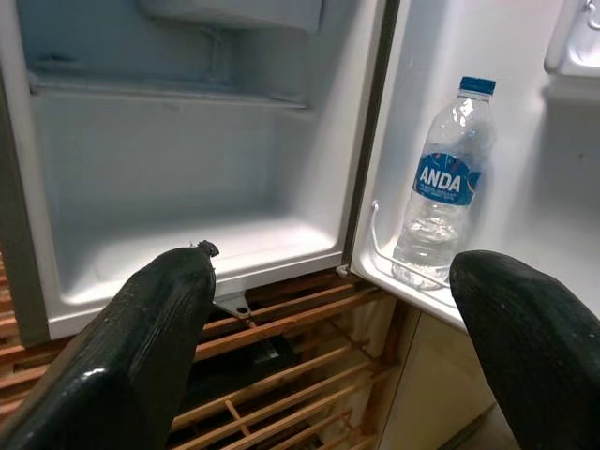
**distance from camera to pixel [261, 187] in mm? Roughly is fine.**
About 649 mm

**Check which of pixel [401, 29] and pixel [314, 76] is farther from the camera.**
Pixel [314, 76]

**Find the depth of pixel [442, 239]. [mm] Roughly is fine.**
About 424 mm

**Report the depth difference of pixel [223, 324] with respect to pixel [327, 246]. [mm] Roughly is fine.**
About -104 mm

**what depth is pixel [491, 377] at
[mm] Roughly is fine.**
About 82 mm

